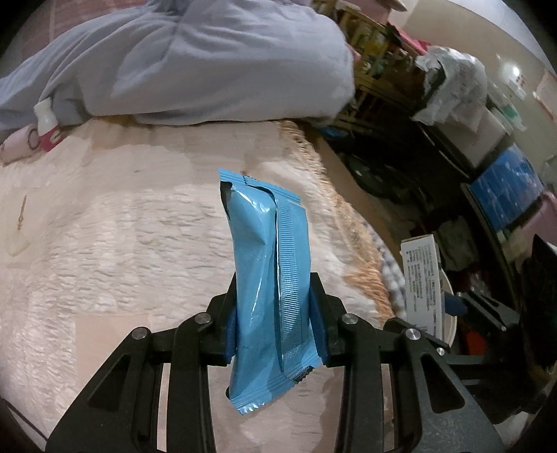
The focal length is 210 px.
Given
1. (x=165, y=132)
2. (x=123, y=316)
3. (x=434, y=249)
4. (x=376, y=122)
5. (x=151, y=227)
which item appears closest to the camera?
(x=434, y=249)

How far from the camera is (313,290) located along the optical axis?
0.323 ft

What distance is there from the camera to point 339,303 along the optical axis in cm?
8.8

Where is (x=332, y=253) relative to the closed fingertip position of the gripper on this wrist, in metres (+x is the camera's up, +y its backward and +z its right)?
(0.006, -0.110, 0.066)

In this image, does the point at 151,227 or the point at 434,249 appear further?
the point at 151,227

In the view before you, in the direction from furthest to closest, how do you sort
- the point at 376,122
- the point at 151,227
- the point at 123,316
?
the point at 376,122
the point at 151,227
the point at 123,316

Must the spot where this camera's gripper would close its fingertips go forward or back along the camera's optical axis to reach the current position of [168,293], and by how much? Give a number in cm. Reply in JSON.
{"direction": "forward", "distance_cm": 4.9}

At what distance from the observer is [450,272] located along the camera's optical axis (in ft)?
2.724

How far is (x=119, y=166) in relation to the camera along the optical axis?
0.787ft

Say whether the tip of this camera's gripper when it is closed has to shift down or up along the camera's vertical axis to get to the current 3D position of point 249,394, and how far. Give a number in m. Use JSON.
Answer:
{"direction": "down", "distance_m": 0.042}

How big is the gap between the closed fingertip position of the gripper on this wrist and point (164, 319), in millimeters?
116

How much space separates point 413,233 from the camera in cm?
104.3

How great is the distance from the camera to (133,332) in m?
0.062

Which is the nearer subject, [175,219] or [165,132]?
[175,219]

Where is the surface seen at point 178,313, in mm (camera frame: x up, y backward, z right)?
(-78, -170, -89)

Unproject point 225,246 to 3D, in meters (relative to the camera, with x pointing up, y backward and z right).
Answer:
(-0.019, -0.219, -0.052)

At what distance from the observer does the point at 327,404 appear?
0.138 m

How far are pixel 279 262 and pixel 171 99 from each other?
26.6cm

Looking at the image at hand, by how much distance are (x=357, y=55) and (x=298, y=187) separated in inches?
13.70

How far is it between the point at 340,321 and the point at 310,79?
29.3cm

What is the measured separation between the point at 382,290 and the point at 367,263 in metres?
0.036

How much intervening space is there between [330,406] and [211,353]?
0.509 ft

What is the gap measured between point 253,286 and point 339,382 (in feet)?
0.493

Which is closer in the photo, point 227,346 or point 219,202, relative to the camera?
point 227,346

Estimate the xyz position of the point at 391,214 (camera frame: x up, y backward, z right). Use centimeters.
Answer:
(7.8, -109.4, 65.7)

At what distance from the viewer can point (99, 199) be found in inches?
8.26

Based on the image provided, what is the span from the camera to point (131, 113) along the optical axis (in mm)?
238
